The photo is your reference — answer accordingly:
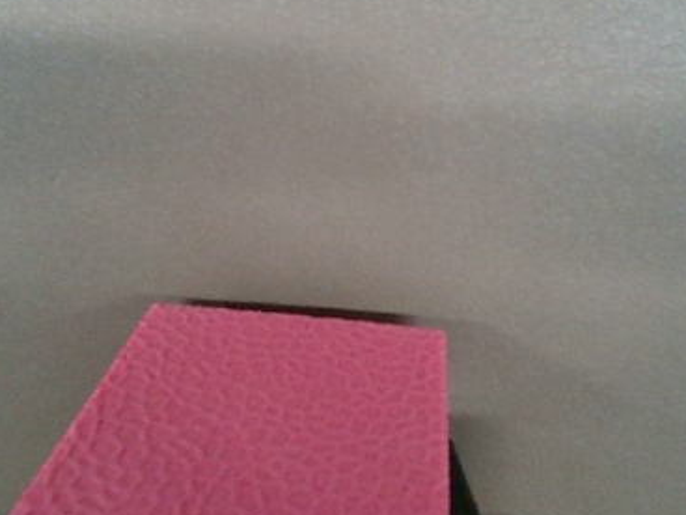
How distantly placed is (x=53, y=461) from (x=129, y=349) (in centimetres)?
2.9

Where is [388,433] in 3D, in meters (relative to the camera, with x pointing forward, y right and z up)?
(0.117, 0.007, -0.028)

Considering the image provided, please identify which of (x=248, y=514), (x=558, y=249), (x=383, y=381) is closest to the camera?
(x=248, y=514)

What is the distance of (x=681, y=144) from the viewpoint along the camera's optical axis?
0.469 ft

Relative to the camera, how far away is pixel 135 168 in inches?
5.82

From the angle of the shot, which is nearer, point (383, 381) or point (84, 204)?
point (383, 381)

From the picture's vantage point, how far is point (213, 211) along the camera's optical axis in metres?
0.150

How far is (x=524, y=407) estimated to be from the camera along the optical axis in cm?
16.1

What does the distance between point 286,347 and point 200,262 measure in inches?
1.21

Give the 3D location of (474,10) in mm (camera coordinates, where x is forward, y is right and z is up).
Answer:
(137, 25, 47)

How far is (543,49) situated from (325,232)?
0.056m

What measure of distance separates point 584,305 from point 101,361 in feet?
0.346

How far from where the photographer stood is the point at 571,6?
136 mm

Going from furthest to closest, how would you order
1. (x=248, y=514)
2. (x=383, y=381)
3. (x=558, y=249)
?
(x=558, y=249) > (x=383, y=381) > (x=248, y=514)

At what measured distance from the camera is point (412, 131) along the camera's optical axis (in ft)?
0.471

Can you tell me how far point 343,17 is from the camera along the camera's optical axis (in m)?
0.138

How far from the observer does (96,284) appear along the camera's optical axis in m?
0.156

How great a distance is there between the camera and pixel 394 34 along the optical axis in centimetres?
13.8

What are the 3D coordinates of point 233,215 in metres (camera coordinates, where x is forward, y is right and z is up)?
(0.150, -0.023, 0.009)

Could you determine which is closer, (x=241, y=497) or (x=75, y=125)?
(x=241, y=497)

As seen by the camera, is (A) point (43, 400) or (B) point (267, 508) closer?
(B) point (267, 508)

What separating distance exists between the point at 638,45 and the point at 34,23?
0.119 m
